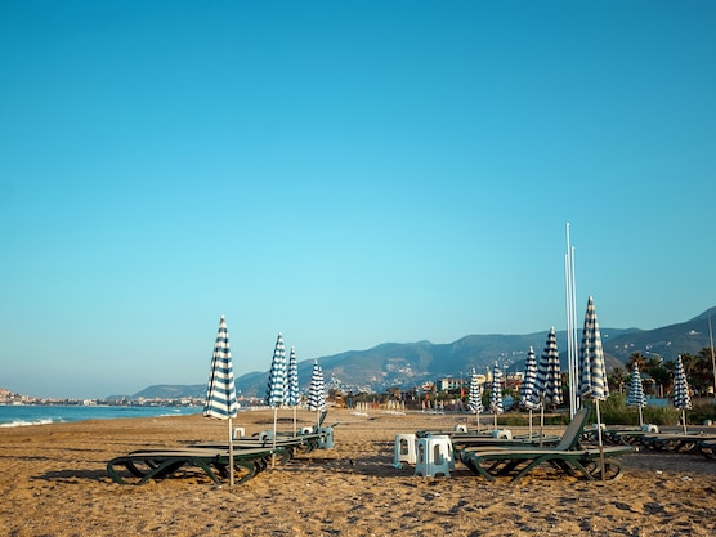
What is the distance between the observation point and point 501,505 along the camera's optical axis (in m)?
7.98

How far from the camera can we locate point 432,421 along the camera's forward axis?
1794 inches

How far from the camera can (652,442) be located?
16.2 metres

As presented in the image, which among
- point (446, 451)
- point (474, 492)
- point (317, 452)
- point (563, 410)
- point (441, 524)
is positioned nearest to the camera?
point (441, 524)

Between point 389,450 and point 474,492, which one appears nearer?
point 474,492

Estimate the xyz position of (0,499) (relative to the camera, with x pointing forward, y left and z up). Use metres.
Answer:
(9.04, 4.82, -3.11)

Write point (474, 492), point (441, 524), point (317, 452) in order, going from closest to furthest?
point (441, 524) < point (474, 492) < point (317, 452)

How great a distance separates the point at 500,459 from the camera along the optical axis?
9.92 meters

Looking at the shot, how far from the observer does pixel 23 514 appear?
7.86 metres

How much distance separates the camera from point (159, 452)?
10.1m

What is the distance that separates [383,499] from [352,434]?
16.3 metres

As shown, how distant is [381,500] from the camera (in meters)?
8.52

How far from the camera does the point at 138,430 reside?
102 feet

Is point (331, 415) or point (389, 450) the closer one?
point (389, 450)

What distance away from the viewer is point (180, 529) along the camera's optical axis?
6.79 metres

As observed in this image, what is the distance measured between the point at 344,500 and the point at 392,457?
6469mm

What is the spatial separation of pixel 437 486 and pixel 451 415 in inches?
2175

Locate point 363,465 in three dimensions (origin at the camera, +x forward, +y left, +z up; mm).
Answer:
(13101, -117, -3907)

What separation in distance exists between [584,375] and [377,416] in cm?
4787

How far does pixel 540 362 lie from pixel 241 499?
7.61 m

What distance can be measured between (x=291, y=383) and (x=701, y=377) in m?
65.6

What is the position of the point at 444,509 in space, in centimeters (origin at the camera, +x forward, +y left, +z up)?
(781, -103, -285)

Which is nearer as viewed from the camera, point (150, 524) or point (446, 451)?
point (150, 524)
